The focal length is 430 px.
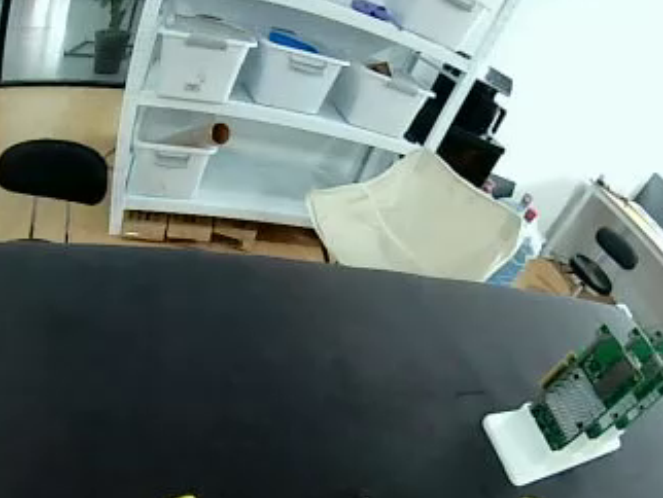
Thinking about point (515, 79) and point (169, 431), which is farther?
point (515, 79)

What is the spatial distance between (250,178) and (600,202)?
2.486 m

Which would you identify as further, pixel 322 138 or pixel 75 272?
pixel 322 138

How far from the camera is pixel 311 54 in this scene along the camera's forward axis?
4.324ft

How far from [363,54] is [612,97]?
1.726 m

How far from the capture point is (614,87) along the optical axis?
226.0 cm

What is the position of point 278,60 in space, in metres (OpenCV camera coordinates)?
(-0.172, -0.622, 1.316)

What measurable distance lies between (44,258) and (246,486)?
28.4 centimetres

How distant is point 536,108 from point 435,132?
108.4cm

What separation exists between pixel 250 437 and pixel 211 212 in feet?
4.628

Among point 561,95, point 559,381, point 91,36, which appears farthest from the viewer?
point 91,36

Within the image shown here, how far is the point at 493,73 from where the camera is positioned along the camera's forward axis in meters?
1.893

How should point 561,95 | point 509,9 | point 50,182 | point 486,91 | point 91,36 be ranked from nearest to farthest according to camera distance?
1. point 50,182
2. point 509,9
3. point 486,91
4. point 561,95
5. point 91,36

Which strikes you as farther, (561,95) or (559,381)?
(561,95)

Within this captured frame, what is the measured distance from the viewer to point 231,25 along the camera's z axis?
129.3 cm

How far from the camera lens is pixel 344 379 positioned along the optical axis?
36.8cm

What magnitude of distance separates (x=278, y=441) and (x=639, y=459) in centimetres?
49.4

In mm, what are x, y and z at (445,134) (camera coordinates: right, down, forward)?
(467, -498, 1751)

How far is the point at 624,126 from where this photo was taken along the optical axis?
246.4 centimetres

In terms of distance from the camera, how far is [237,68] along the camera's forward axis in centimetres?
126.3

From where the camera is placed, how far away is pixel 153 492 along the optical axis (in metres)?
0.225

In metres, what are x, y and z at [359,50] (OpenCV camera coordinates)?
(0.111, -0.917, 1.833)

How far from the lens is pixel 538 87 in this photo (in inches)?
87.07
